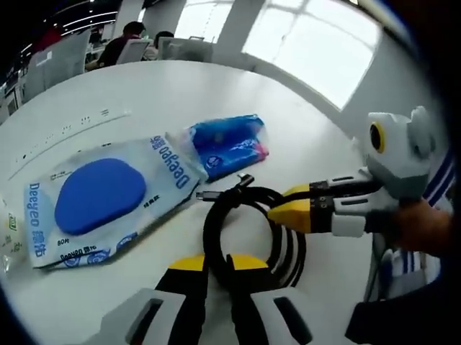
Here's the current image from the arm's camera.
the blue plastic tissue packet located at 227,145 vs the wet-wipe packet located at 171,181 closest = the wet-wipe packet
width across the blue plastic tissue packet located at 227,145 = 75 mm
